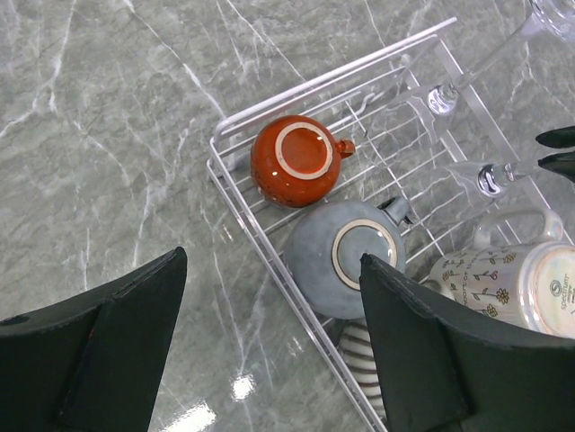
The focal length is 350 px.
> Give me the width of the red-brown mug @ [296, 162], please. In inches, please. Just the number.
3.1
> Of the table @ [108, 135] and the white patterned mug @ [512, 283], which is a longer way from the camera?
table
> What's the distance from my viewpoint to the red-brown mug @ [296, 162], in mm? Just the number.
293
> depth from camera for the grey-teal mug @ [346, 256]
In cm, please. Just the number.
25.7
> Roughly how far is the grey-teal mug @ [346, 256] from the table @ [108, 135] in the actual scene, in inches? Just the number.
10.8
